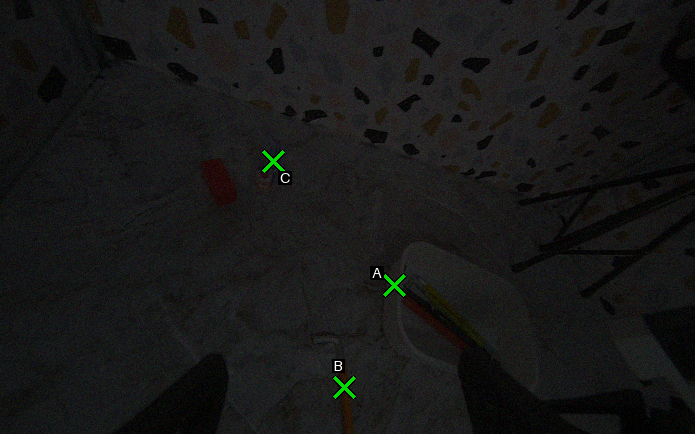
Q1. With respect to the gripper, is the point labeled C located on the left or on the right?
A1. Left.

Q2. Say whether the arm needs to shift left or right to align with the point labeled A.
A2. Right.

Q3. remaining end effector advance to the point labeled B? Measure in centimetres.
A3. 12.3 centimetres.

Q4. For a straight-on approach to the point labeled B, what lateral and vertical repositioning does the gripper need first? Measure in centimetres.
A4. Right 0.1 centimetres, then down 21.5 centimetres.

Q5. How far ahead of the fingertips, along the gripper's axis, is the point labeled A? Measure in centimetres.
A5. 21.0 centimetres.

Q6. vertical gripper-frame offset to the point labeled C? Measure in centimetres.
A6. Up 0.4 centimetres.

